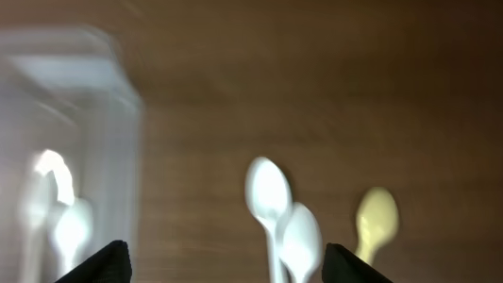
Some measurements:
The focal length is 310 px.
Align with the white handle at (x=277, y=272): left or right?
right
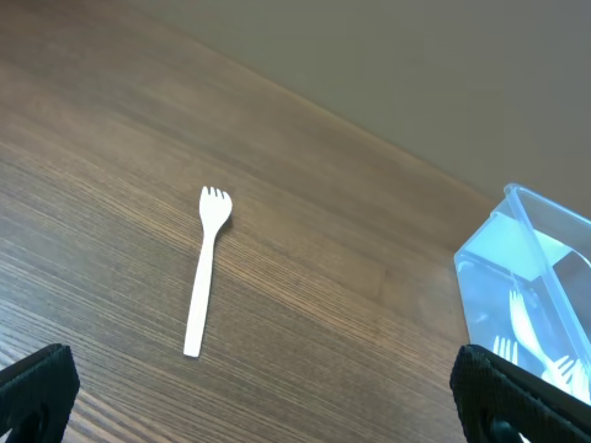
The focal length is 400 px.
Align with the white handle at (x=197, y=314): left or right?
left
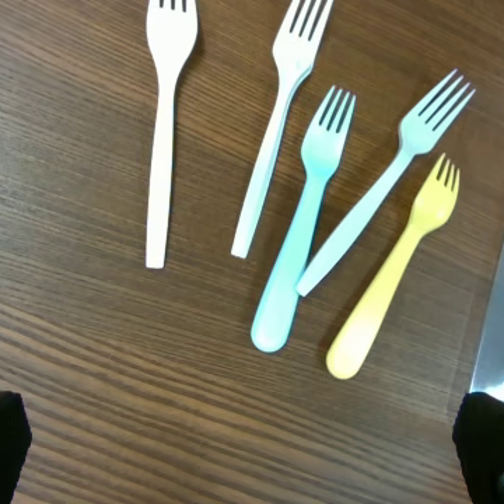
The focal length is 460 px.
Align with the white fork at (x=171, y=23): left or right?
left
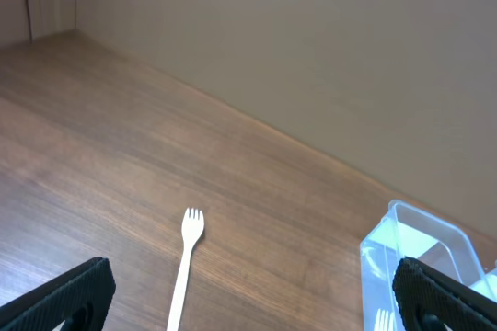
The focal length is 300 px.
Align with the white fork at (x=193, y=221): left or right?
left
